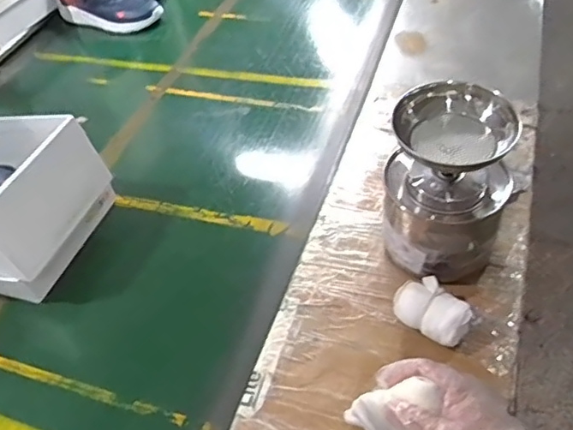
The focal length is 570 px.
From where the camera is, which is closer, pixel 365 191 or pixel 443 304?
pixel 443 304

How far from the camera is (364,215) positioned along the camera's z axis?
2.541ft

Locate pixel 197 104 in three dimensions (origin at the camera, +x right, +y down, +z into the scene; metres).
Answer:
(-0.164, -0.204, 1.070)

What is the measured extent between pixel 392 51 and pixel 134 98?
0.57 m

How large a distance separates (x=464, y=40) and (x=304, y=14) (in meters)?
0.39

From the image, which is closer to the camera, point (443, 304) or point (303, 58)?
point (443, 304)

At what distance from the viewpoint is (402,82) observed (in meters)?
0.98

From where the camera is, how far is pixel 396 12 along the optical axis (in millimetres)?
1239

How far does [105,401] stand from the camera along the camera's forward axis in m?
0.66

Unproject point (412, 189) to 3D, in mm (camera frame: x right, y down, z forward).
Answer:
(141, -28, 639)

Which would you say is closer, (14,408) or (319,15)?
(14,408)

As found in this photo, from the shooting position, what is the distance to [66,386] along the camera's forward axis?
678 mm

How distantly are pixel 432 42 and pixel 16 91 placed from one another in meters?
0.90

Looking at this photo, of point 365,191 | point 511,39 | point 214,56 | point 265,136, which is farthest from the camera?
point 214,56

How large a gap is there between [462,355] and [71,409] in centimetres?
44.0

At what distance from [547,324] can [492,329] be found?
3.100ft

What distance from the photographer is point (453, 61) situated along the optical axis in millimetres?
1068

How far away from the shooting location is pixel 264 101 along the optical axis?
1040 mm

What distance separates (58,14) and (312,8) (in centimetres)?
59.6

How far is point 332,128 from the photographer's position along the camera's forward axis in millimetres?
947

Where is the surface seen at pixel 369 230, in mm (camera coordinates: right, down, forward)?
(109, 21, 749)

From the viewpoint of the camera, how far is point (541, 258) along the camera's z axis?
1.68 meters

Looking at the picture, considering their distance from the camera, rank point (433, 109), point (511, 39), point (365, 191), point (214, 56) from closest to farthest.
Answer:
point (433, 109) → point (365, 191) → point (511, 39) → point (214, 56)
